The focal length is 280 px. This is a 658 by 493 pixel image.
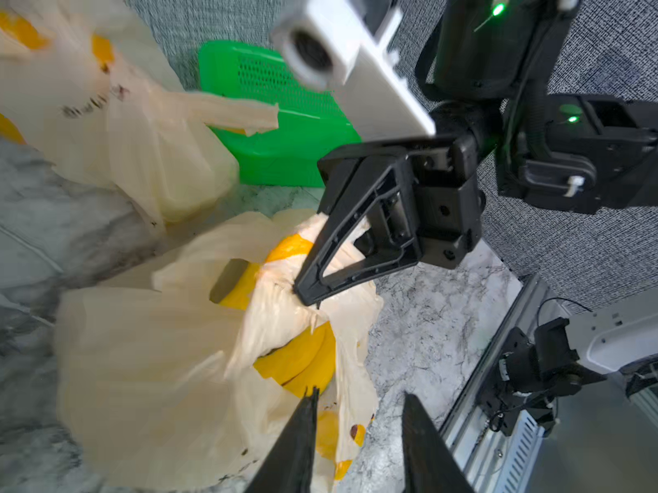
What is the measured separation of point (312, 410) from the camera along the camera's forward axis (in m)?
0.078

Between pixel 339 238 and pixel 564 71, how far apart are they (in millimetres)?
644

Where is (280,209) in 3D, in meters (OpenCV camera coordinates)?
(-0.078, -0.057, 0.475)

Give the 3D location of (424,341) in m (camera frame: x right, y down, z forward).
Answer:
(0.160, 0.147, 0.440)

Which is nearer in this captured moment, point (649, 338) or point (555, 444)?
point (649, 338)

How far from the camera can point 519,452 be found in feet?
1.280

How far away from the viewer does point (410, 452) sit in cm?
6.9

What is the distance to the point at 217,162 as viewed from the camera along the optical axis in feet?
1.039

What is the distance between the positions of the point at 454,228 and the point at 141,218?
1.309 feet

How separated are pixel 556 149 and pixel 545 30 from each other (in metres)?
0.064

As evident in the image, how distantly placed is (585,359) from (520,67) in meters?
0.376

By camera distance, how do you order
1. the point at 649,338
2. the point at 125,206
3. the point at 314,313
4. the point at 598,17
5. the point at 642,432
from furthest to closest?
the point at 642,432
the point at 598,17
the point at 125,206
the point at 649,338
the point at 314,313

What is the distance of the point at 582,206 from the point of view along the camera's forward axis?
17.6 centimetres

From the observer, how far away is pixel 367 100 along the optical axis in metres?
0.143

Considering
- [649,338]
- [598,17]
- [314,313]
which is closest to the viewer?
[314,313]

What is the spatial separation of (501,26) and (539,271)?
0.684m

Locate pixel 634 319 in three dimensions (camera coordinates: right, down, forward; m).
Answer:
(0.362, 0.081, 0.290)

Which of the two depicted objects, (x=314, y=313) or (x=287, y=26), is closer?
(x=287, y=26)

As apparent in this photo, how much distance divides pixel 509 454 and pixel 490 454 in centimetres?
3.8

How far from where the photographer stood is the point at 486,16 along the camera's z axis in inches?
5.44

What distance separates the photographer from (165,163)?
281 mm

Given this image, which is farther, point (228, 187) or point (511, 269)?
point (511, 269)

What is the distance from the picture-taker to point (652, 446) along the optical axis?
0.482 metres
